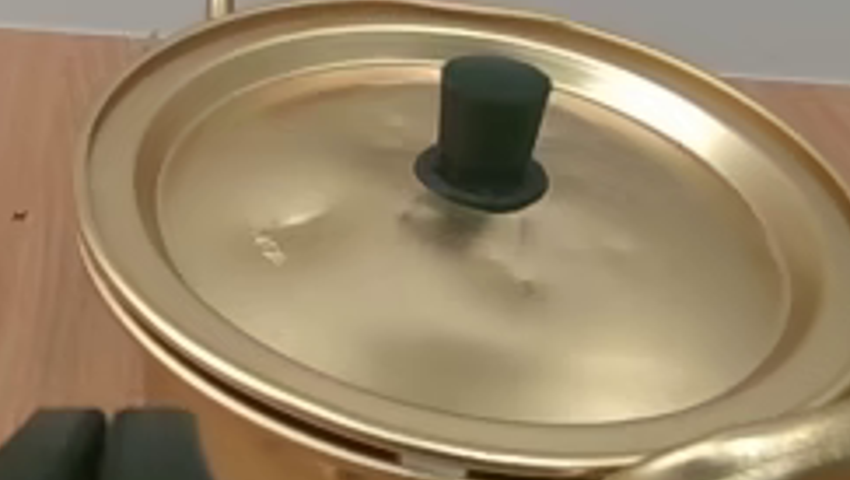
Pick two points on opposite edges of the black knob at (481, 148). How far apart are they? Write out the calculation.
Real span ~ 3.3 cm
Opposite edges: (479, 212), (485, 54)
Span in pixels = sqrt((485 - 479)**2 + (212 - 54)**2) = 158 px
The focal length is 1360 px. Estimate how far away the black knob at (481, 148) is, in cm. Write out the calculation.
Depth = focal length * real span / span in pixels = 1360 * 3.3 / 158 = 28.4 cm
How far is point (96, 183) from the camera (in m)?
0.28
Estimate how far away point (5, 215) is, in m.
0.40
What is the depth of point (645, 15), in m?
0.49
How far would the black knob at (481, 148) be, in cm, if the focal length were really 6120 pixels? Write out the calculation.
Depth = focal length * real span / span in pixels = 6120 * 3.3 / 158 = 127.8 cm
